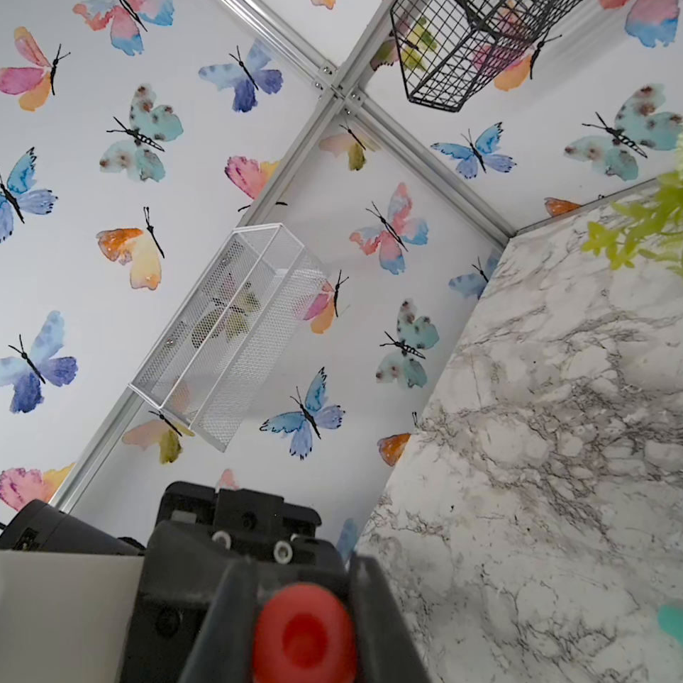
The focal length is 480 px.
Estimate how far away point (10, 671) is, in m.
0.127
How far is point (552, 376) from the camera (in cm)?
55.9
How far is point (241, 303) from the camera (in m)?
0.756
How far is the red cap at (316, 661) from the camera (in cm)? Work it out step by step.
Real size ≈ 1.5 cm
Endpoints: (253, 661), (355, 661)
Size in pixels = 355 − 253 = 102 px
Distance = focal length × real size ÷ size in pixels = 480 × 1.5 ÷ 102 = 7.1 cm
